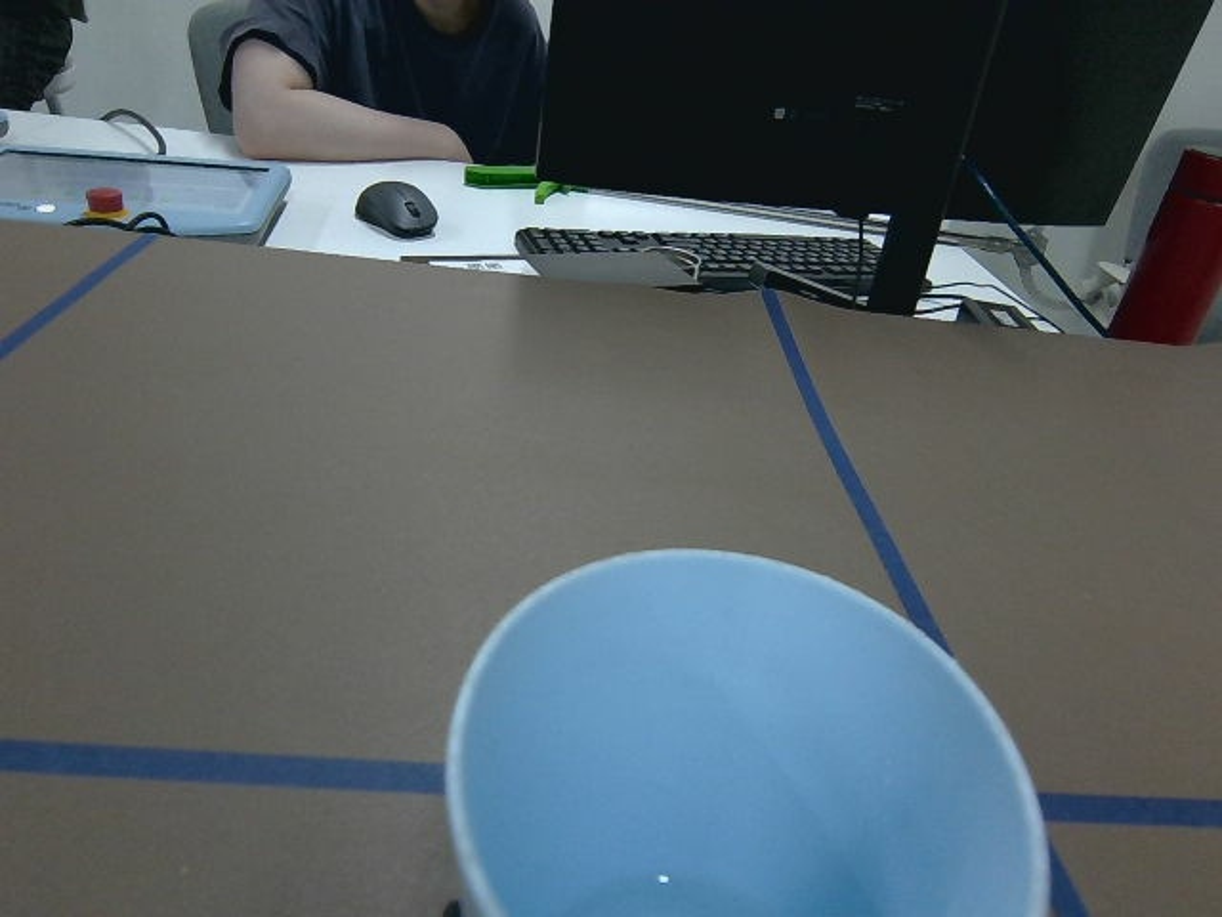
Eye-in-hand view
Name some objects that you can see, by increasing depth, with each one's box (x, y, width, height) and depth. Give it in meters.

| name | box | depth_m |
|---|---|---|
| dark red cylinder | [1107, 149, 115, 195] | 0.651 |
| black computer monitor | [538, 0, 673, 313] | 0.653 |
| red emergency stop button | [86, 187, 38, 29] | 0.741 |
| black computer mouse | [355, 181, 82, 58] | 0.881 |
| black keyboard | [516, 227, 364, 71] | 0.883 |
| green plastic object | [464, 164, 74, 23] | 1.060 |

